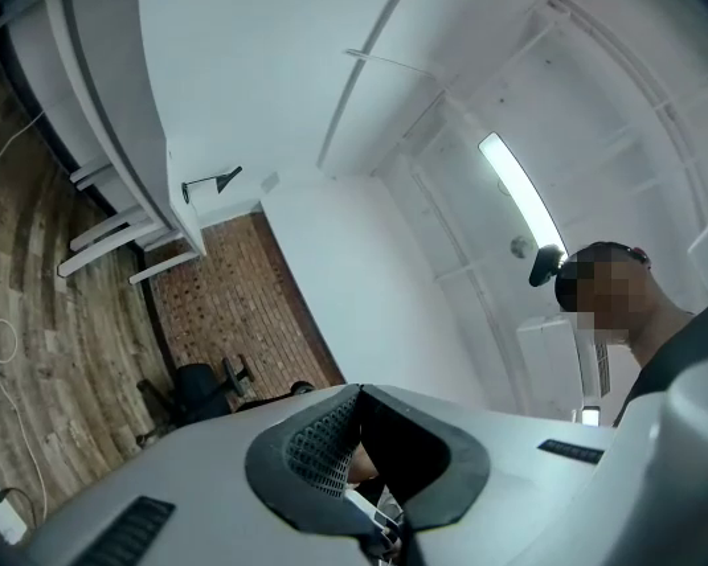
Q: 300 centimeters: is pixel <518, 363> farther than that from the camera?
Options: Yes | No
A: No
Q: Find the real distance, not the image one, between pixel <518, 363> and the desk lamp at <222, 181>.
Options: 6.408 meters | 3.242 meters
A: 3.242 meters
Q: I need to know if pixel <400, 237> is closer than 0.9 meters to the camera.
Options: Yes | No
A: No
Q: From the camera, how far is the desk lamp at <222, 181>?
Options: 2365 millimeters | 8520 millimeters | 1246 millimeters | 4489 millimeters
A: 1246 millimeters
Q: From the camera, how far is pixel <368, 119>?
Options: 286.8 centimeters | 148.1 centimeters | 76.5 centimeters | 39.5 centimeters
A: 148.1 centimeters
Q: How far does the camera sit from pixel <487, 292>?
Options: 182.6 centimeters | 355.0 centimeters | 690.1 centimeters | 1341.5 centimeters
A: 182.6 centimeters
